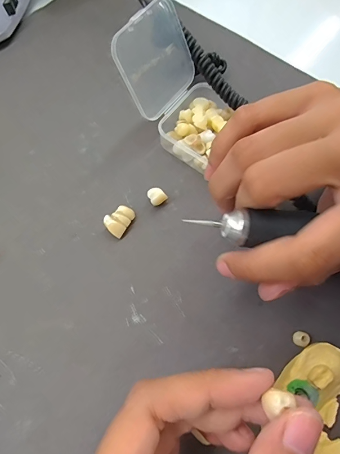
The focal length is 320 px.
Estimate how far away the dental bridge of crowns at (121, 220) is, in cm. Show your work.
Opposite edges: (129, 207), (111, 234)
Actual span ≈ 2.0 cm
Span in pixels = √((129 − 111)² + (234 − 207)²) = 32 px
Distance = focal length × actual span ÷ span in pixels = 320 × 2.0 ÷ 32 = 20.0 cm
